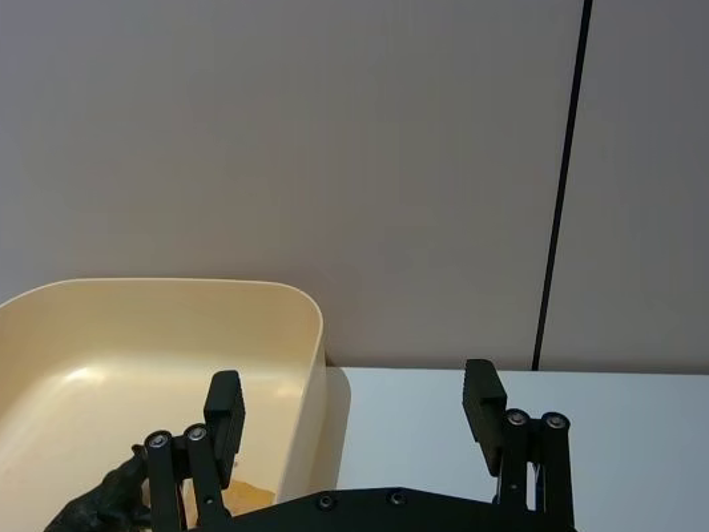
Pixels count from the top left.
Subtracting the depth of pixel (423, 16) from that of pixel (248, 440) gives 9.1 centimeters.
The distance of pixel (209, 451) from the thin dark pole @ (566, 162) is about 25.9 centimeters.
Relative to the camera, the thin dark pole @ (566, 162) sits at a depth of 30.7 centimeters.
The distance between the lens and pixel (209, 451) is 14.0 centimeters.
Pixel (123, 107) has a depth from the camera of 31.5 centimeters.
The distance between the lens and pixel (665, 426) is 35.1 centimeters.
